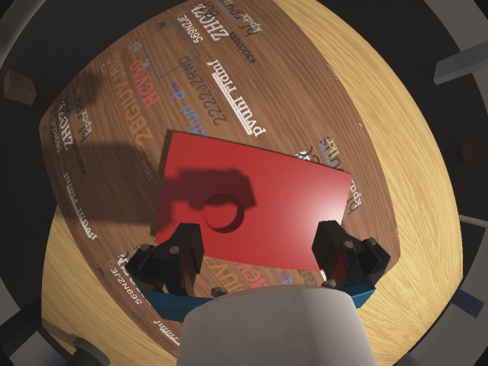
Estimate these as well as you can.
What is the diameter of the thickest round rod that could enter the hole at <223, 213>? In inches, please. 1.4 in
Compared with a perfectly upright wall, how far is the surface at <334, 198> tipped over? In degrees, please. 90°
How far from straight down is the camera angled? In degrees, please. 5°
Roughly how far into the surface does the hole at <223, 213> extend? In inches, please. 0.3 in
